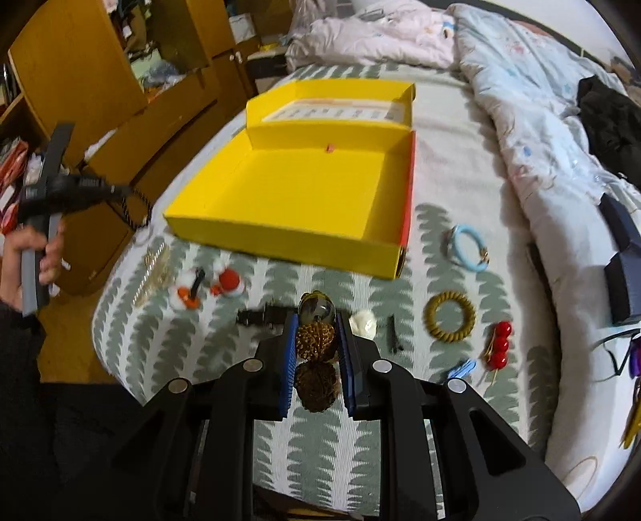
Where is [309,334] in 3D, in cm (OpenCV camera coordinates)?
(-0.3, 3.6, 11.3)

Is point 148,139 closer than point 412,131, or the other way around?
point 412,131

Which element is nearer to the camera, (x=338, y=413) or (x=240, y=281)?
(x=338, y=413)

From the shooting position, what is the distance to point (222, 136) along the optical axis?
558 mm

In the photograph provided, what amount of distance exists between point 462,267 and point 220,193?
1.301 feet

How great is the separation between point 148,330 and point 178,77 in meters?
1.241

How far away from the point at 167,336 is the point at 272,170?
323 mm

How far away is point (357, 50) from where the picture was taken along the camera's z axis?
65.9 centimetres

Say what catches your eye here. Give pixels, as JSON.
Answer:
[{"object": "gold chain", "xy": [154, 273]}, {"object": "golden twisted ring", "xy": [450, 318]}, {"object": "blue bangle", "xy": [465, 249]}, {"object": "brown walnut-bead bracelet", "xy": [315, 341]}]

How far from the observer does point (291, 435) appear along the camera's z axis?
198 millimetres

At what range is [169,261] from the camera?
1.140 ft

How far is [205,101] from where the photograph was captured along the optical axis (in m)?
1.015

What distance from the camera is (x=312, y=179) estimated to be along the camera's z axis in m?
0.381

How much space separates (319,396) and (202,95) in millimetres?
1387

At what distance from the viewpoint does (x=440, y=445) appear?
53 millimetres

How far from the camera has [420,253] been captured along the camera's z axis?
27.3 cm

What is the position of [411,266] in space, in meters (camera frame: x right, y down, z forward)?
(0.107, 0.010, 0.266)

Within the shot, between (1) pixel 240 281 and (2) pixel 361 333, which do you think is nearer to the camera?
(2) pixel 361 333
